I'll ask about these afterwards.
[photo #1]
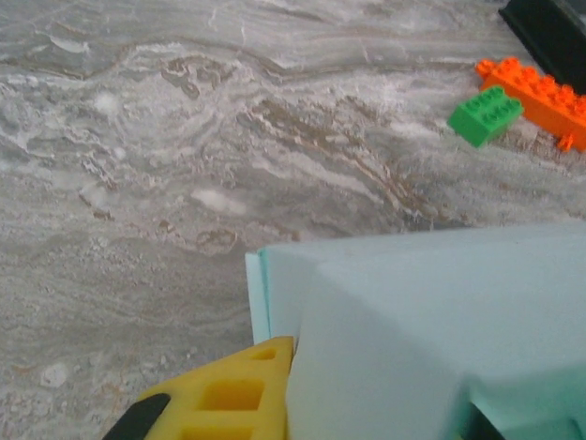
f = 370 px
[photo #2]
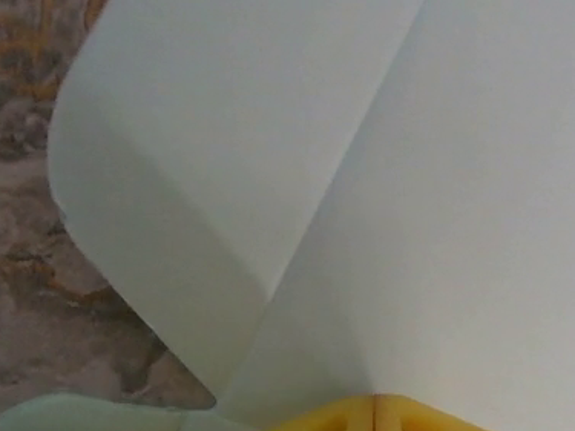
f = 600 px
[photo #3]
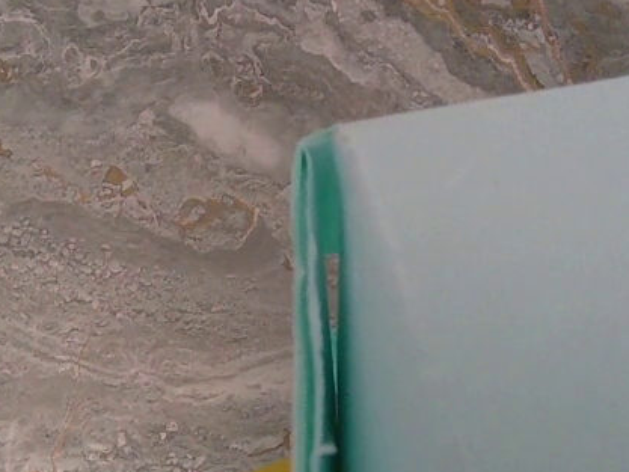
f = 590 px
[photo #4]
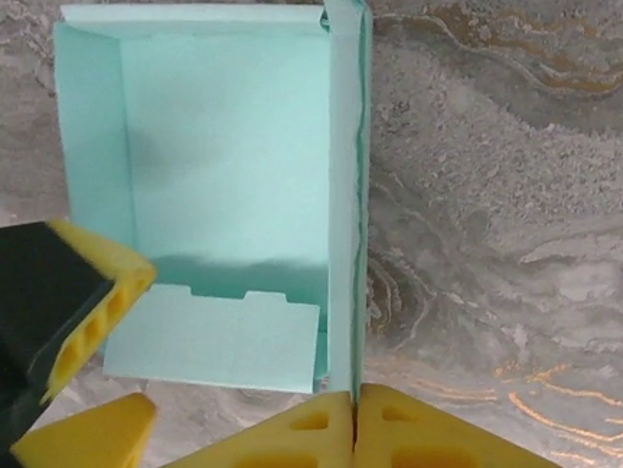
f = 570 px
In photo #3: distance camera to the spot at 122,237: 16.6 cm.
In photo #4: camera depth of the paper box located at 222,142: 26.5 cm.
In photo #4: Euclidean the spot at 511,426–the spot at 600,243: 9.1 cm.
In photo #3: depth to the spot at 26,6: 16.6 cm.
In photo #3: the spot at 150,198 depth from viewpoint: 16.8 cm.
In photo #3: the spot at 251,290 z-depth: 17.2 cm.
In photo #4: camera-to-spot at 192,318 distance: 26.3 cm.
